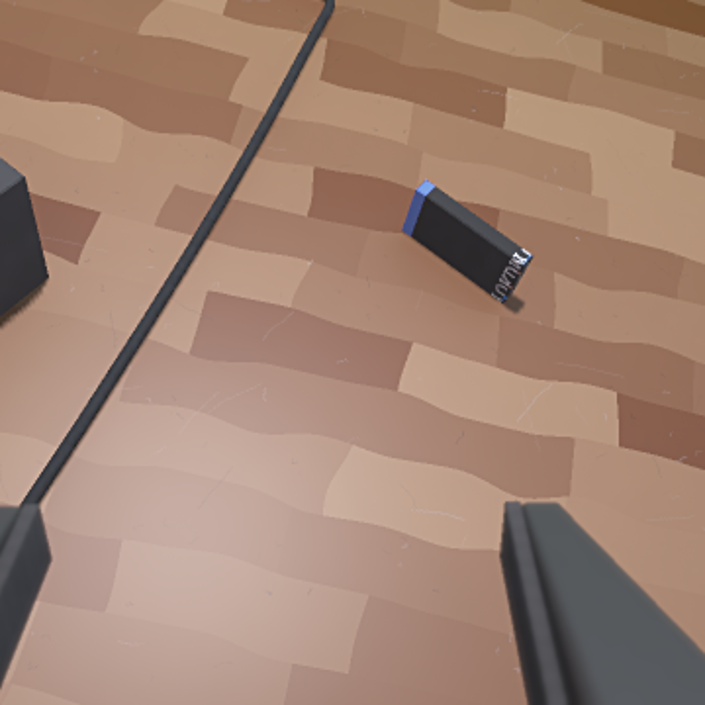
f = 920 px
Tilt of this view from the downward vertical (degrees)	30 deg
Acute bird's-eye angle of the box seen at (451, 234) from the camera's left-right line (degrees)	38 deg
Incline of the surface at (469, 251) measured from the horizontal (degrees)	90 deg
